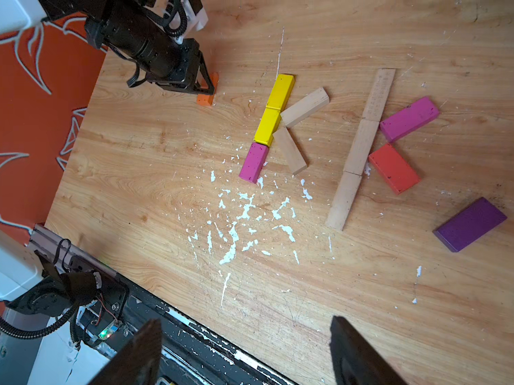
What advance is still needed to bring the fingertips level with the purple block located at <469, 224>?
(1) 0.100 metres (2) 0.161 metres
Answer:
(2) 0.161 metres
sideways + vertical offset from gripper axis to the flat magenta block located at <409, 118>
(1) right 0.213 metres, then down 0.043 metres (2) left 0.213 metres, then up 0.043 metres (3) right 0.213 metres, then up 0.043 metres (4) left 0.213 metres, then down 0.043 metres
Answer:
(3) right 0.213 metres, then up 0.043 metres
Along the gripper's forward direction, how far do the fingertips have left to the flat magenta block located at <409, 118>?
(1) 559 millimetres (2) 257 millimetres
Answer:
(2) 257 millimetres
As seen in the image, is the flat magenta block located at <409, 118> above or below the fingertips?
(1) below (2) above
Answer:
(2) above
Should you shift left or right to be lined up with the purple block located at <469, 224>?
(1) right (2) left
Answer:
(1) right
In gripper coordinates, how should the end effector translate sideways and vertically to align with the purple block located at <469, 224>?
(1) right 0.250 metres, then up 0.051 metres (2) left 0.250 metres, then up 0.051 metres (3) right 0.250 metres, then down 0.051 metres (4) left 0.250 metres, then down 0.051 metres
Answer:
(3) right 0.250 metres, then down 0.051 metres
